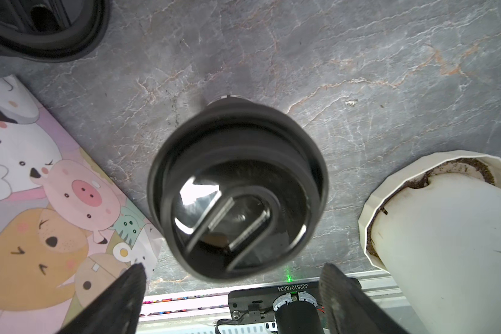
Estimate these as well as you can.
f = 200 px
Whether the white plant pot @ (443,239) is to the gripper's right. Return a boolean.
True
how far till the fingertips are even with the white plant pot
70 millimetres
